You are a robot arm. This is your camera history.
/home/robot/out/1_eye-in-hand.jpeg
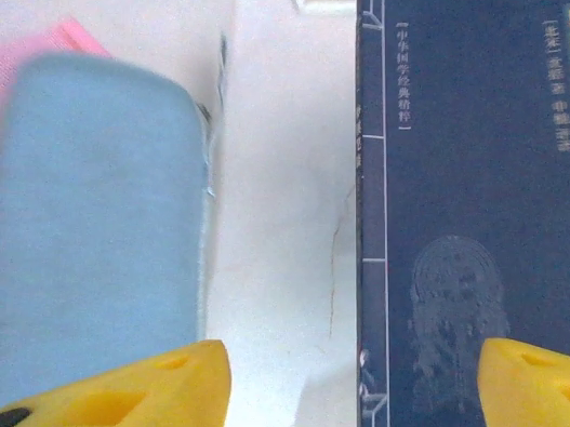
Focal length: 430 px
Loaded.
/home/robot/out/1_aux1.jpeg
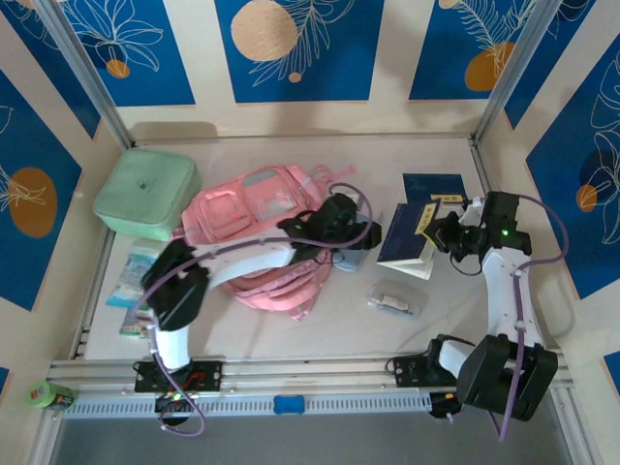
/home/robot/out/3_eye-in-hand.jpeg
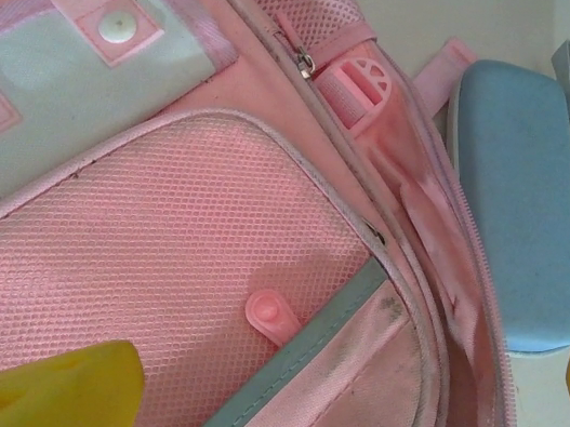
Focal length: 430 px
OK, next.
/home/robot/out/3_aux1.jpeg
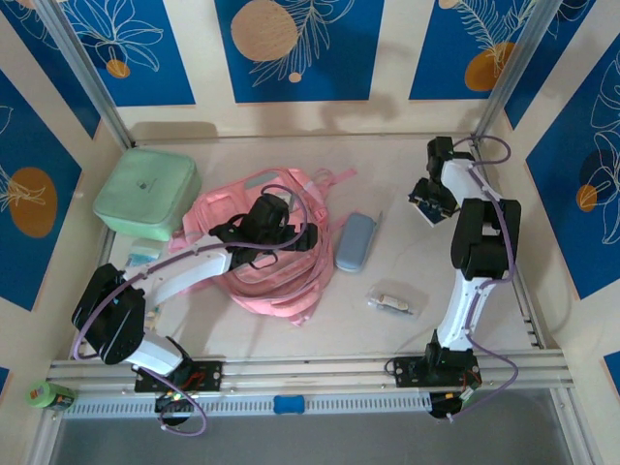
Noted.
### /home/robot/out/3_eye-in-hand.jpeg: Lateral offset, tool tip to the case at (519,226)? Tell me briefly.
Approximately 92mm to the right.

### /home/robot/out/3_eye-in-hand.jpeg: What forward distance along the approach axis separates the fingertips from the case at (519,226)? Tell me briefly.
The case at (519,226) is 135mm ahead.

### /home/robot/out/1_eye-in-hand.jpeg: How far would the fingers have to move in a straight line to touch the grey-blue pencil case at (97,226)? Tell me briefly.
About 123mm straight-line.

